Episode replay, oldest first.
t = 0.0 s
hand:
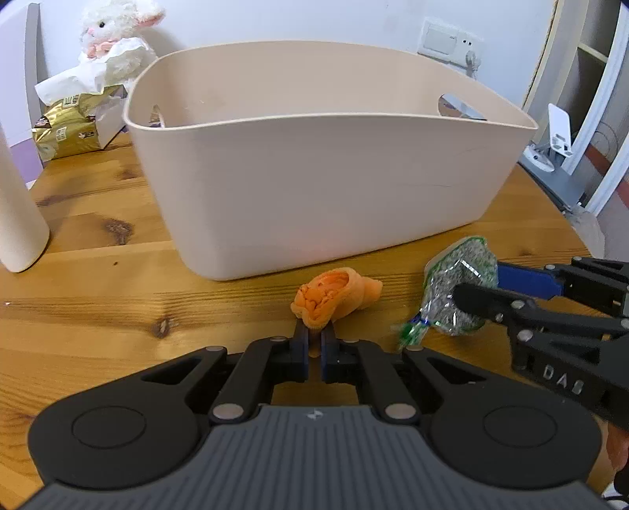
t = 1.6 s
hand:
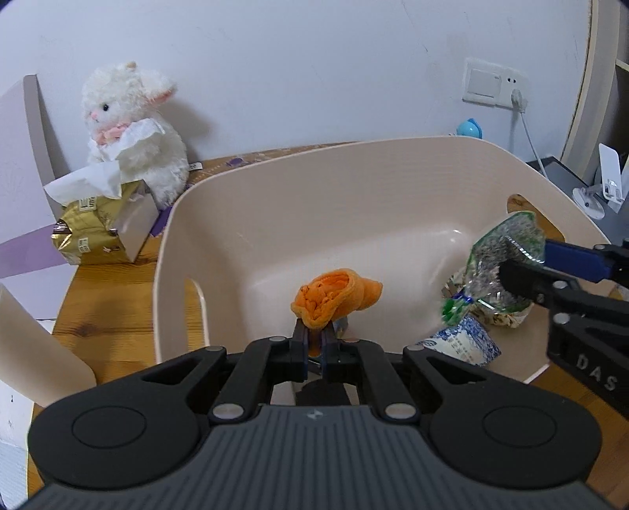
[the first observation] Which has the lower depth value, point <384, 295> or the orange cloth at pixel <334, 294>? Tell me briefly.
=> The orange cloth at pixel <334, 294> is closest.
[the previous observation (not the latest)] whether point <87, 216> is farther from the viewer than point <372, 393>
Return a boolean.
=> True
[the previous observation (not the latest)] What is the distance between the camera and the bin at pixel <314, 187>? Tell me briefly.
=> Roughly 13.6 centimetres.
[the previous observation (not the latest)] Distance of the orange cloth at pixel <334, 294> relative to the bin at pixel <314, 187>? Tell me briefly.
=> That's roughly 5.4 centimetres.
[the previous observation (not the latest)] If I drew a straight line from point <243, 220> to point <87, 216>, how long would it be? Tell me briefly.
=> Roughly 20.4 centimetres.
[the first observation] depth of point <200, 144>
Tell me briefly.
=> Approximately 9.8 centimetres.
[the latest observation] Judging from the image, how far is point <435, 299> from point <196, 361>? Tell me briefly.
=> I'd say 22.9 centimetres.
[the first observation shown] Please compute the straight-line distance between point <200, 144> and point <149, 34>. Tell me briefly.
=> approx 51.9 centimetres
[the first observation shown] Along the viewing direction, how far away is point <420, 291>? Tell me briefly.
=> 20.4 centimetres, roughly.
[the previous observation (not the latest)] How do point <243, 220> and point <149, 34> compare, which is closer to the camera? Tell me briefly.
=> That would be point <243, 220>.
